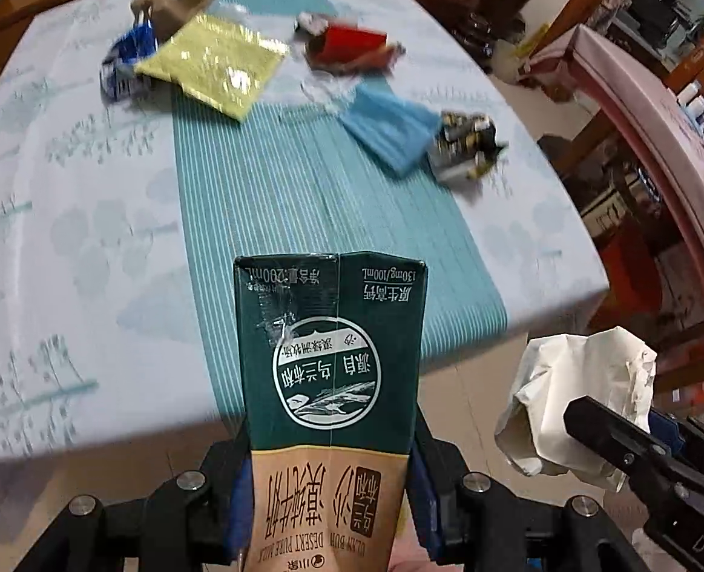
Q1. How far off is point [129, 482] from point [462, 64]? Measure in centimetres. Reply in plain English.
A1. I'd say 103.0cm.

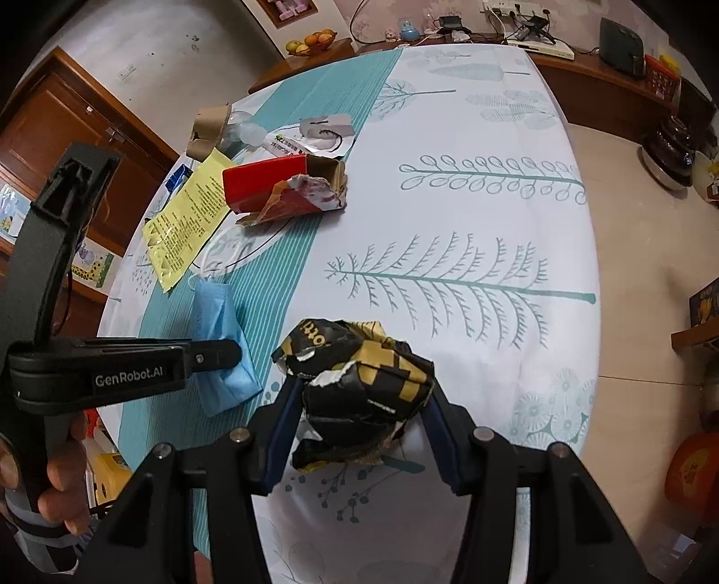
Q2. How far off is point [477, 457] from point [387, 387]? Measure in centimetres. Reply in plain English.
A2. I'd say 4.0cm.

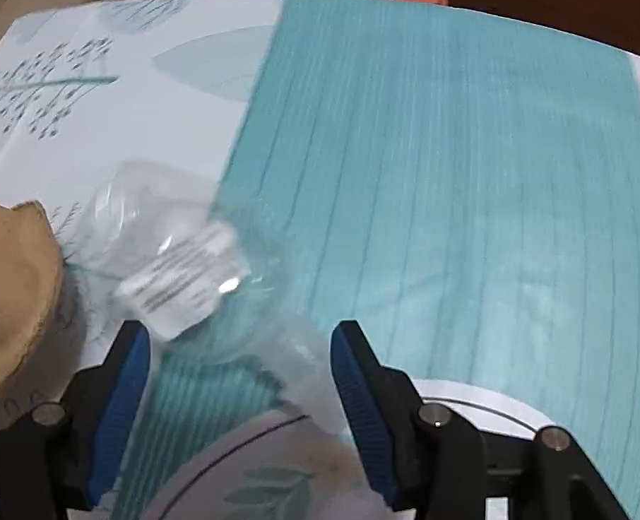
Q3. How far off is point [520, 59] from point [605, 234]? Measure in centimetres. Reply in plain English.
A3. I'd say 10.6cm.

